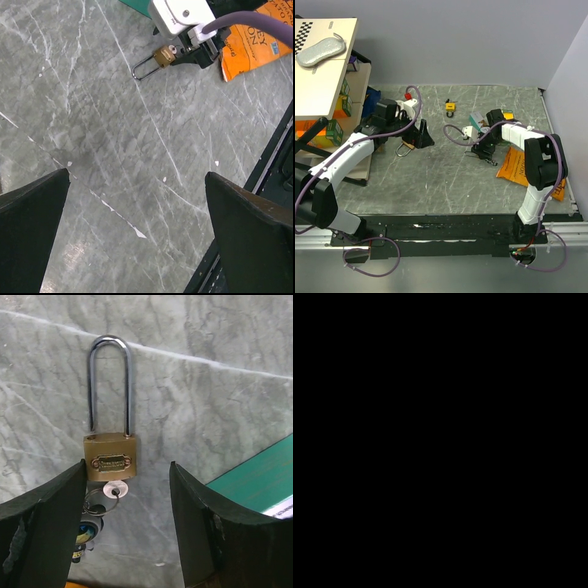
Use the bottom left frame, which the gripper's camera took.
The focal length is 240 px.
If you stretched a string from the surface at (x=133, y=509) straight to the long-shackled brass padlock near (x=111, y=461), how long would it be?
The distance is about 48 millimetres.
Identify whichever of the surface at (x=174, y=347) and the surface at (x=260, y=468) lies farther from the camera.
I'd go with the surface at (x=260, y=468).
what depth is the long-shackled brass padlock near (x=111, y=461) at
About 141 millimetres from the camera.
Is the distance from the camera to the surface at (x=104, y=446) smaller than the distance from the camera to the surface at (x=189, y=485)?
nope
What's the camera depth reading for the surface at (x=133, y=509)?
It's roughly 170 millimetres from the lens.
